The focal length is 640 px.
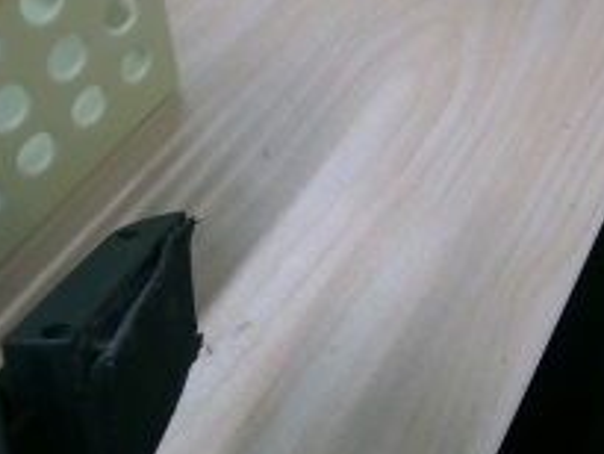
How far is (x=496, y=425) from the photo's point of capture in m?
0.129

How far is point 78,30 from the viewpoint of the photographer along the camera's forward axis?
0.126 metres

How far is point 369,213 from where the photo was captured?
0.503 feet

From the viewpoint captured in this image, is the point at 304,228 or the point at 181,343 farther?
the point at 304,228

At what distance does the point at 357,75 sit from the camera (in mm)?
174

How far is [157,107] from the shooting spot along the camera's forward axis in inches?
6.62

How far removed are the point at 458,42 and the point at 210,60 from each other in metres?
0.070

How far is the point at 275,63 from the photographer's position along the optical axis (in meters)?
0.175

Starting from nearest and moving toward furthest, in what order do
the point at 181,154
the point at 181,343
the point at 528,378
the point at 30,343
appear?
the point at 30,343, the point at 181,343, the point at 528,378, the point at 181,154

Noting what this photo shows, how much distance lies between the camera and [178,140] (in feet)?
0.537

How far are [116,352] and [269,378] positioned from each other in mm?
68

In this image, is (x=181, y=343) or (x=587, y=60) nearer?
(x=181, y=343)

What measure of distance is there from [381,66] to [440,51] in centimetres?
1.8

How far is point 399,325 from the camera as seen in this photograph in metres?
0.140

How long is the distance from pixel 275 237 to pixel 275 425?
0.139 feet

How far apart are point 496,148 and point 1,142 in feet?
0.370

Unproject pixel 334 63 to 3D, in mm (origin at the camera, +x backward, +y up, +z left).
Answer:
(-175, 45, -9)

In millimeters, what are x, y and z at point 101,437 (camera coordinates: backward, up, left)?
(-68, -21, 20)

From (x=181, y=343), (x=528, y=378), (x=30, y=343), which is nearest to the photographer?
(x=30, y=343)

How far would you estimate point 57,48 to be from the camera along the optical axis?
124 millimetres

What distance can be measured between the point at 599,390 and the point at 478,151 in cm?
13.9

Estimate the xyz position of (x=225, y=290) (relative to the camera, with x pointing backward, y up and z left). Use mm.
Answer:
(-145, -14, 16)

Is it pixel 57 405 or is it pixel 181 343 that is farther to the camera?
pixel 181 343
